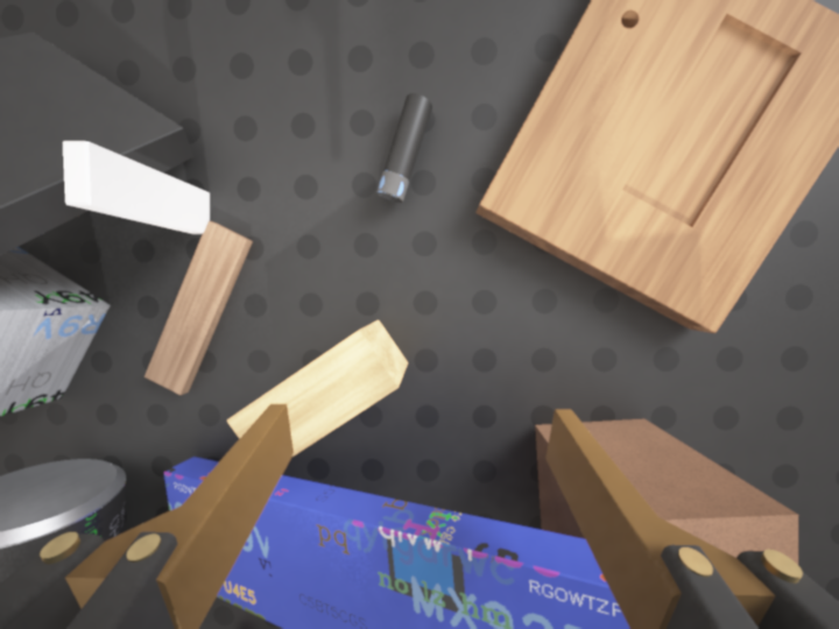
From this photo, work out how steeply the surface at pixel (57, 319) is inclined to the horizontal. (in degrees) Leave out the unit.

90

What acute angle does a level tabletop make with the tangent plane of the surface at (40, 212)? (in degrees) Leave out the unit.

90

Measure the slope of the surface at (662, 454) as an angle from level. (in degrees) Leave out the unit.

90

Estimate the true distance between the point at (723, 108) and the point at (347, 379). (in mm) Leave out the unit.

215

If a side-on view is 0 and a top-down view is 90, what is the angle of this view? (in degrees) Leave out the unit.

84

